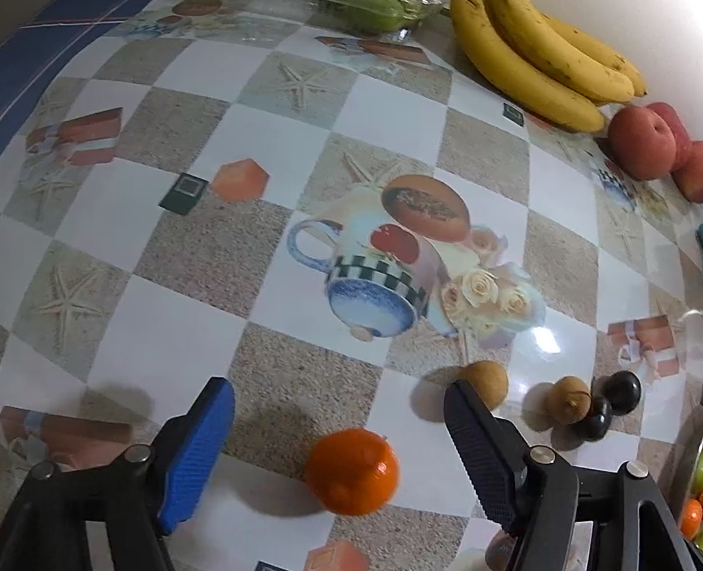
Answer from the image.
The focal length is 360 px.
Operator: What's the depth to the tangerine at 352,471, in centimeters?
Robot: 11.5 centimeters or so.
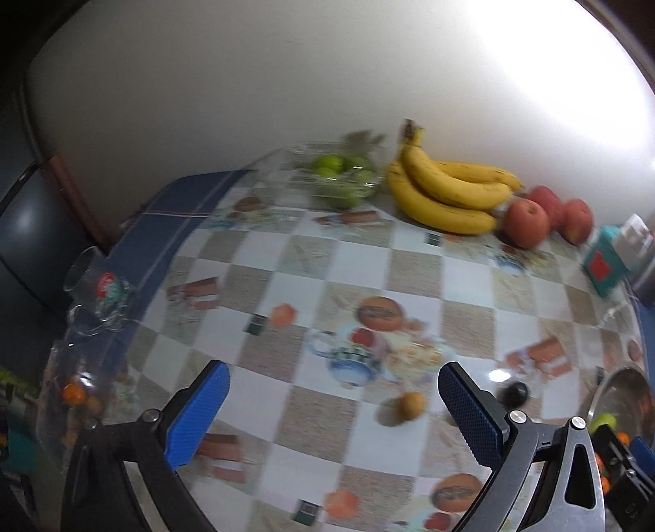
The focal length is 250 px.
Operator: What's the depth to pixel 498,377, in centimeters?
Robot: 20.1 centimeters or so.
